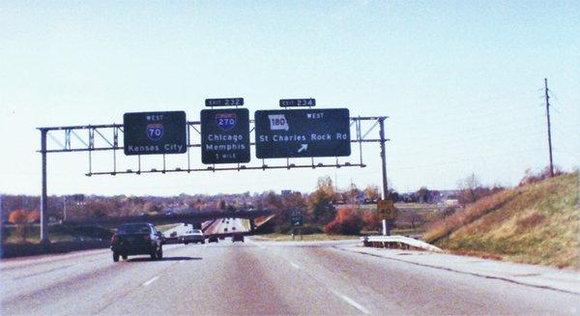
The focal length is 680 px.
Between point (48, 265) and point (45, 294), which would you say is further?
point (48, 265)

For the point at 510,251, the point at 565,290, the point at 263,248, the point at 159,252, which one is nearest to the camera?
the point at 565,290

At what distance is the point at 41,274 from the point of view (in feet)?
82.2

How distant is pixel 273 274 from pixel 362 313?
33.7ft

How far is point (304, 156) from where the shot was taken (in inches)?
1601

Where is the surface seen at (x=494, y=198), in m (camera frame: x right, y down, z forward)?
(12.40, 2.46, 41.34)

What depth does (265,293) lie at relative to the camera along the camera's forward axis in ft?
56.5

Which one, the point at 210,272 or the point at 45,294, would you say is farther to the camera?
the point at 210,272

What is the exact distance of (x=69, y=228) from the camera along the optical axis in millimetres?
76312

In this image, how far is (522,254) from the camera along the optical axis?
25609mm

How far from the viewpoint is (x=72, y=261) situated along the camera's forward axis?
115 feet

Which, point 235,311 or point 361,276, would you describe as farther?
point 361,276

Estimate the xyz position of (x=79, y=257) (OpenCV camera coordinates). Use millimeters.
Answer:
(-12436, 5889, 40312)

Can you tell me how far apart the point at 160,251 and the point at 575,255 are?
20837mm

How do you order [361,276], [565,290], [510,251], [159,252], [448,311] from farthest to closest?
1. [159,252]
2. [510,251]
3. [361,276]
4. [565,290]
5. [448,311]

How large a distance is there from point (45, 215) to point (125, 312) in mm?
34236

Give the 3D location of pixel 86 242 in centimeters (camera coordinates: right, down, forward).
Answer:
(-1826, 755, 6116)

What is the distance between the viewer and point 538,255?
2400 centimetres

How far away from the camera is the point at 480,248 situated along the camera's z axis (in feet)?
103

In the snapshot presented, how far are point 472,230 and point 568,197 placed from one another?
7171 mm

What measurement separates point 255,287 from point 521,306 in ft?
25.3

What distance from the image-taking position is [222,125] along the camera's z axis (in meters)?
41.1

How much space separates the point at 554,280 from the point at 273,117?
83.2 ft
